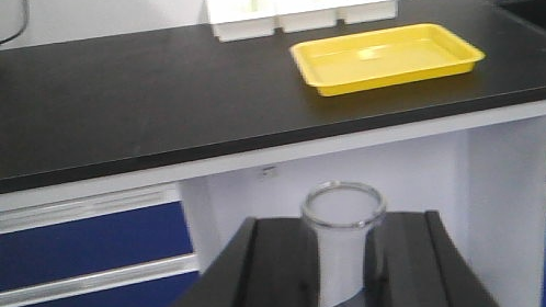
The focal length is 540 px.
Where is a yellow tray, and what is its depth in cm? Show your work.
Position in the image: (408, 54)
Endpoints: (301, 71), (467, 44)
Span in the image = √((467 − 301)² + (71 − 44)²) = 168 px
True span ≈ 33.1 cm
Distance = focal length × true span / span in the image = 540 × 33.1 / 168 = 106.4 cm
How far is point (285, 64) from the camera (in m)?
1.139
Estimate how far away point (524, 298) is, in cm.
123.7
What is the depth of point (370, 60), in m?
1.113
